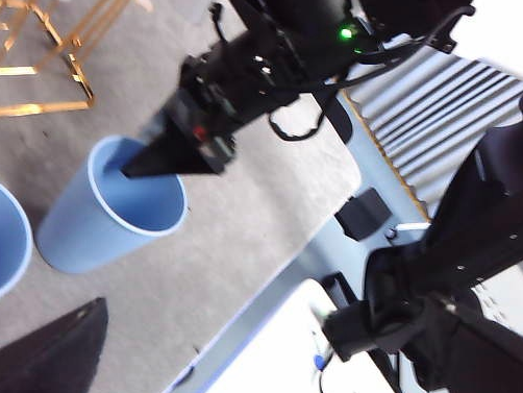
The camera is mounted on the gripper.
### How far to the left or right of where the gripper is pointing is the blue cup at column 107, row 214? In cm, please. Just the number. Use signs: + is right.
-10.8

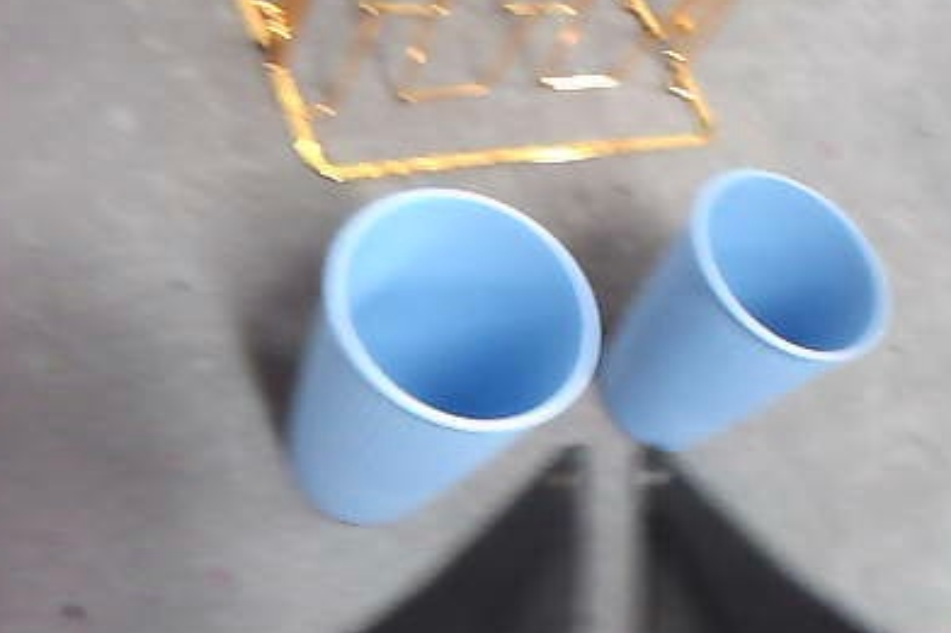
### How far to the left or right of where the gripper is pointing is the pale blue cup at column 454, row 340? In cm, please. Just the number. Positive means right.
-5.5

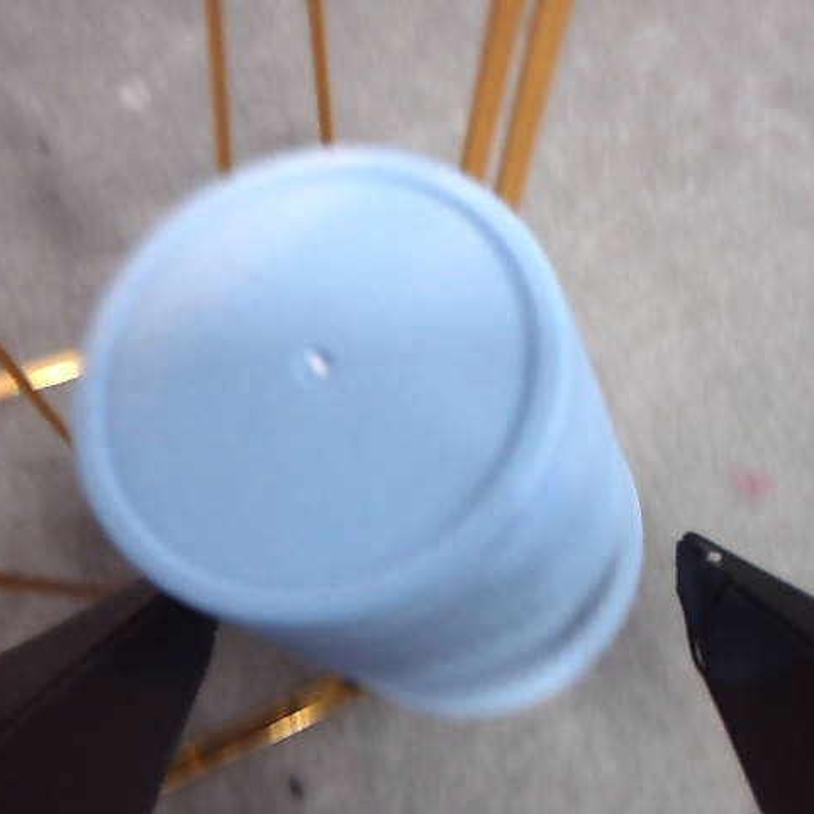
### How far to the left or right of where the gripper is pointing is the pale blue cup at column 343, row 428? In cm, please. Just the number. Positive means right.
-1.1

